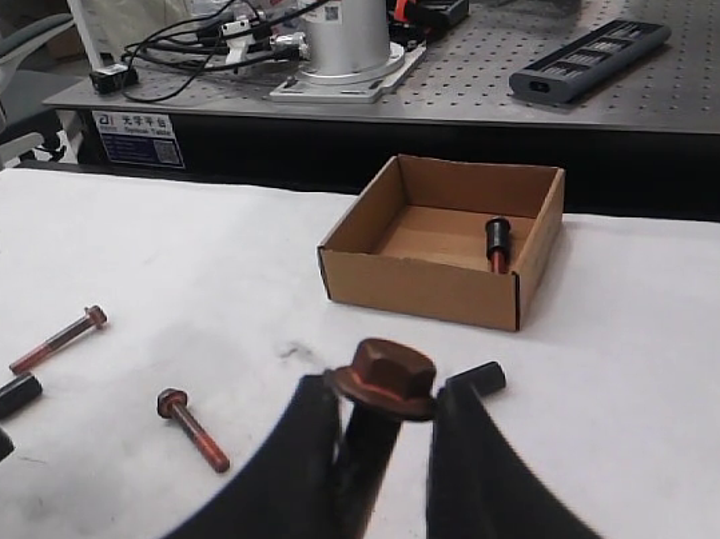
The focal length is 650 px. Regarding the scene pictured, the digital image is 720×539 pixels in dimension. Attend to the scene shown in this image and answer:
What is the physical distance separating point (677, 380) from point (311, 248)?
315mm

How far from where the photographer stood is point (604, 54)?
64.3cm

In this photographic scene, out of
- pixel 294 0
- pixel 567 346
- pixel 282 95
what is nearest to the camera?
pixel 567 346

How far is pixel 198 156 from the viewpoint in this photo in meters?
0.787

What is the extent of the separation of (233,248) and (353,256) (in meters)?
0.174

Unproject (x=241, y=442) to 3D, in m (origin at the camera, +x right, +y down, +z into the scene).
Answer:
(-0.073, 0.107, 0.409)

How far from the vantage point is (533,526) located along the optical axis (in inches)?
2.98

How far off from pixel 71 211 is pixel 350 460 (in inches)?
27.25

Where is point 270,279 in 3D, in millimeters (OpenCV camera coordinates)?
(-75, 8, 552)

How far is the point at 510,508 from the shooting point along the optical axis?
7.9 centimetres

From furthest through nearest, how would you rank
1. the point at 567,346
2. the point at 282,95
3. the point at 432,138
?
the point at 282,95
the point at 432,138
the point at 567,346

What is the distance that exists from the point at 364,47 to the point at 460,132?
171mm

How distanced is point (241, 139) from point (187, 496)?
45.6 centimetres

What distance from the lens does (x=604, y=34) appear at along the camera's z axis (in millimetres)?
691

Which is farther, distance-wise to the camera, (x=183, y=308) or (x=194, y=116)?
(x=194, y=116)

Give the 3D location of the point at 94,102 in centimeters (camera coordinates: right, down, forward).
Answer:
(-33.0, -20.9, 82.5)

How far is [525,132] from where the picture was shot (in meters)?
0.591

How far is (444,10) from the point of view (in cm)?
85.3

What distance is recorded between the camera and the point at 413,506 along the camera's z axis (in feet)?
1.150

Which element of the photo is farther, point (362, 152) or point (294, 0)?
point (294, 0)

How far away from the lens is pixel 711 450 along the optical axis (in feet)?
1.143

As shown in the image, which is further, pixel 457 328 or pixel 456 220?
pixel 456 220

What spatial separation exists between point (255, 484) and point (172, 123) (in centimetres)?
75.0
